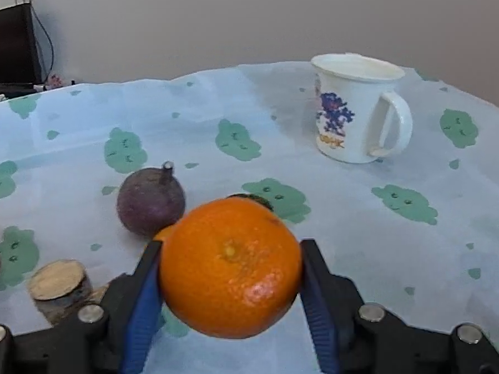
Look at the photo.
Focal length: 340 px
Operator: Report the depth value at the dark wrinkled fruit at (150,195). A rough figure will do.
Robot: 22 centimeters.
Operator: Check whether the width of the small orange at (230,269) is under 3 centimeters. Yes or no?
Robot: No.
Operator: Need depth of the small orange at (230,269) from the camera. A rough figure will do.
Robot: 9 centimeters.
